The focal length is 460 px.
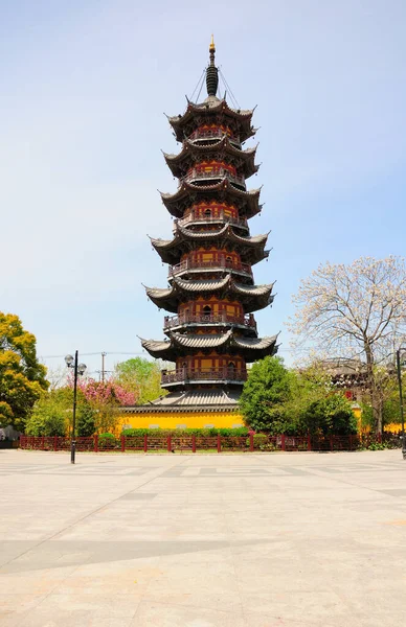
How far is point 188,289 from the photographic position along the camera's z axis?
37.0 meters

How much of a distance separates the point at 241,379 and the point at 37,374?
765 inches

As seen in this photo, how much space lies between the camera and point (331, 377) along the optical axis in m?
32.4

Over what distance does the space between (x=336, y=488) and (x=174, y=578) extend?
860cm

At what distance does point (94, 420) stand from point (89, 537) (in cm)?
2891

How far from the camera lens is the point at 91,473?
17.6 metres

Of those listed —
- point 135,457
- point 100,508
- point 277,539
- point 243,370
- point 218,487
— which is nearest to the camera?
point 277,539

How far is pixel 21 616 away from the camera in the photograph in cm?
392

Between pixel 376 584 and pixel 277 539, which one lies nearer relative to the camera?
pixel 376 584

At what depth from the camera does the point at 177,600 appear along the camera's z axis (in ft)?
14.0

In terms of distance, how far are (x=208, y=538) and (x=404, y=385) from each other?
3001 cm

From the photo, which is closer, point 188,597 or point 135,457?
point 188,597

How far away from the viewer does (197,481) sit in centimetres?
1470

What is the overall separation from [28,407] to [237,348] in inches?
757

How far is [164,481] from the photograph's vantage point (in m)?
14.6

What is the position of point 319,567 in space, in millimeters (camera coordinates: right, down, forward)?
(1311, 2863, 5199)

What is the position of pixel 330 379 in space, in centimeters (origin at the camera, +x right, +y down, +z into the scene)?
(879, 459, 3198)

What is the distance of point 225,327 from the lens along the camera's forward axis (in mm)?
37219

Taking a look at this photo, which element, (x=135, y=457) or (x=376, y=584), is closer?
(x=376, y=584)

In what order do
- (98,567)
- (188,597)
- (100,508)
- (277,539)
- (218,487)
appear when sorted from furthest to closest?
(218,487) → (100,508) → (277,539) → (98,567) → (188,597)

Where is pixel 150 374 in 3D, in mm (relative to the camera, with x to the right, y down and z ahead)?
(-8364, 9689, 73250)

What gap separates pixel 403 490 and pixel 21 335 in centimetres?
3788

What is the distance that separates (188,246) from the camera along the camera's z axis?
131 feet
